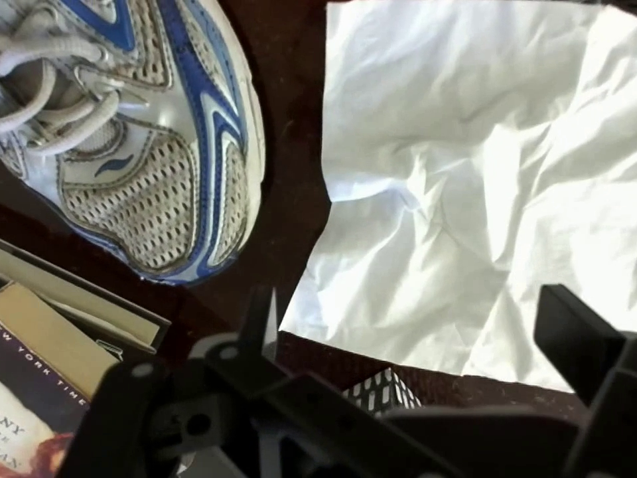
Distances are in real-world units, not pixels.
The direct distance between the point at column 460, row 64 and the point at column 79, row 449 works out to 7.9 inches.
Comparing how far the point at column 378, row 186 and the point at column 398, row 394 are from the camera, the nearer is the point at column 378, row 186.
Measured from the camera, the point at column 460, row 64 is 8.4 inches away.
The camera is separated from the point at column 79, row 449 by 3.3 inches.
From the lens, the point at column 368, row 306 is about 10.5 inches away.
